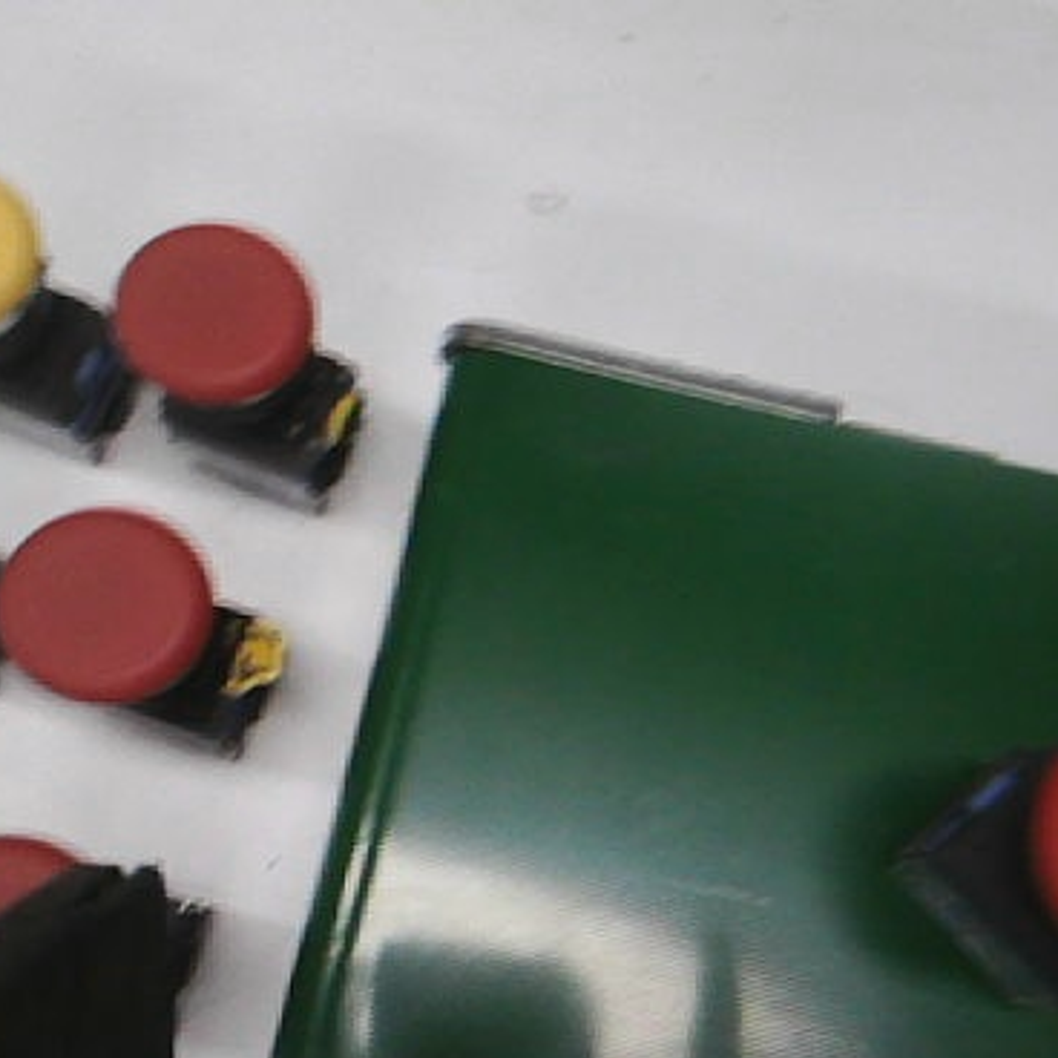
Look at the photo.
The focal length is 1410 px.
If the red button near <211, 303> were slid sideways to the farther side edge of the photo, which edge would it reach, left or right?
right
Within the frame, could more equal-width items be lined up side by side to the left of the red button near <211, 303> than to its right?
no
